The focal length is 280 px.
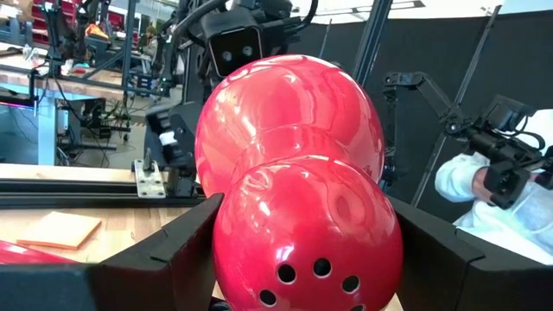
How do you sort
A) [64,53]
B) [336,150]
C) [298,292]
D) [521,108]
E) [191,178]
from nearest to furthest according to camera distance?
[298,292] < [336,150] < [521,108] < [191,178] < [64,53]

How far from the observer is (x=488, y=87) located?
6.117 feet

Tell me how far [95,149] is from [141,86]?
0.655 meters

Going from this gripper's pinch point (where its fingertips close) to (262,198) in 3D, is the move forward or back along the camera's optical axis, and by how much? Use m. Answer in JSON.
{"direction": "back", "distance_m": 0.039}

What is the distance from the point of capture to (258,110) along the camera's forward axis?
10.7 cm

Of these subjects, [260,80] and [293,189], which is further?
[260,80]

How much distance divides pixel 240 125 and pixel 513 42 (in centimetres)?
238.3

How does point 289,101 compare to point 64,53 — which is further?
point 64,53

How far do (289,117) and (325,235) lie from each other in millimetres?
52

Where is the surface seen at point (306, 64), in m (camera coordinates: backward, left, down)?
(-0.115, -0.012, -0.038)

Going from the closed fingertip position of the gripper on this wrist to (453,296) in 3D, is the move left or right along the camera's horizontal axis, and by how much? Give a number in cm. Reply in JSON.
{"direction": "right", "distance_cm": 3.0}

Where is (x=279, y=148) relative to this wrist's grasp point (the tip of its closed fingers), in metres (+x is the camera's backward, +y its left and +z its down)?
(0.015, 0.010, -0.022)

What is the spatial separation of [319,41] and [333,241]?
122.01 inches

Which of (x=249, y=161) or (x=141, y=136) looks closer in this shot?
(x=249, y=161)

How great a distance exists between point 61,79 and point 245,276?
6.107 ft

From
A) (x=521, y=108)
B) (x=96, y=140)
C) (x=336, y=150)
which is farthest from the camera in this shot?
(x=96, y=140)

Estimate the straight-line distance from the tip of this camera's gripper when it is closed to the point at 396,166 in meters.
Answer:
0.771

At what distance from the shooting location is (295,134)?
0.098 meters

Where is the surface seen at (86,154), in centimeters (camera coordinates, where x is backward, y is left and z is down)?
(-222.6, 153.6, -2.7)

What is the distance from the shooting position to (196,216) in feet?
0.271

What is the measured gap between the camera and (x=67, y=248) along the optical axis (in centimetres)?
39.3

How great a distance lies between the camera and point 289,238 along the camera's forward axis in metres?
0.065

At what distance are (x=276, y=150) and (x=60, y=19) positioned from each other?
6.158 ft

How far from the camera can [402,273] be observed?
83 millimetres

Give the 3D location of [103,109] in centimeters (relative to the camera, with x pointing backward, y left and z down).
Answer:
(-253.6, 159.8, -44.1)

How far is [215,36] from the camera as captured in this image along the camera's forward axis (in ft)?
0.758

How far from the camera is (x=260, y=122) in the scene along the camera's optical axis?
106mm
